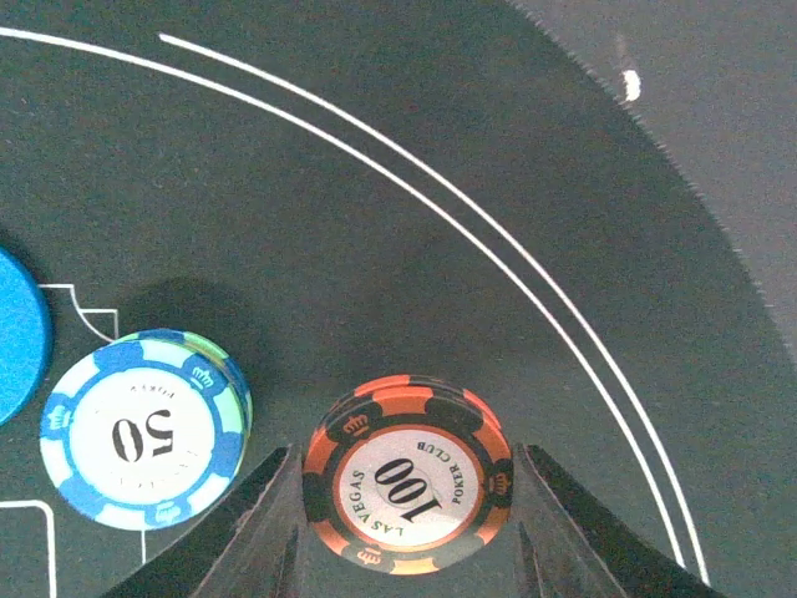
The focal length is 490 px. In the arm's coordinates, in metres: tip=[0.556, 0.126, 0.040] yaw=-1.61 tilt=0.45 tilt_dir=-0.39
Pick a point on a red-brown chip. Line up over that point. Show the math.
Red-brown chip: pixel (409, 480)
Spot straight below the gripper: (407, 470)
Offset right in the picture ≈ -0.001 m
Offset up in the picture ≈ 0.001 m
Picture right, in the arm's axes = (cos(yaw), sin(yaw)) = (cos(-1.61), sin(-1.61)) = (-0.039, -0.999)
Picture up, in the arm's axes = (-sin(yaw), cos(yaw)) = (0.999, -0.039)
Move = offset right · picture right + offset up · picture up = -0.001 · (-0.039, -0.999) + 0.001 · (0.999, -0.039) = (0.001, 0.001) m
Goal = tip + move = (0.556, 0.126) + (0.001, 0.001) = (0.557, 0.127) m
Length of the move = √(0.001² + 0.001²) = 0.001 m
Lined up before the move (within 0.02 m)? 0.001 < 0.02, so yes
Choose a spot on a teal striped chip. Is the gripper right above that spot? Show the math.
Teal striped chip: pixel (138, 445)
Spot straight below the gripper: (407, 470)
Offset right in the picture ≈ -0.054 m
Offset up in the picture ≈ 0.003 m
Picture right, in the arm's axes = (cos(yaw), sin(yaw)) = (cos(-1.61), sin(-1.61)) = (-0.039, -0.999)
Picture up, in the arm's axes = (-sin(yaw), cos(yaw)) = (0.999, -0.039)
Move = offset right · picture right + offset up · picture up = -0.054 · (-0.039, -0.999) + 0.003 · (0.999, -0.039) = (0.005, 0.054) m
Goal = tip + move = (0.556, 0.126) + (0.005, 0.054) = (0.561, 0.180) m
Length of the move = √(0.005² + 0.054²) = 0.054 m
Lined up (within 0.02 m)? 0.054 ≥ 0.02, so no
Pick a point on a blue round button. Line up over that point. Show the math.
Blue round button: pixel (19, 334)
Spot straight below the gripper: (407, 470)
Offset right in the picture ≈ -0.082 m
Offset up in the picture ≈ 0.026 m
Picture right, in the arm's axes = (cos(yaw), sin(yaw)) = (cos(-1.61), sin(-1.61)) = (-0.039, -0.999)
Picture up, in the arm's axes = (-sin(yaw), cos(yaw)) = (0.999, -0.039)
Move = offset right · picture right + offset up · picture up = -0.082 · (-0.039, -0.999) + 0.026 · (0.999, -0.039) = (0.029, 0.081) m
Goal = tip + move = (0.556, 0.126) + (0.029, 0.081) = (0.585, 0.207) m
Length of the move = √(0.029² + 0.081²) = 0.086 m
Lined up before the move (within 0.02 m)? 0.086 ≥ 0.02, so no
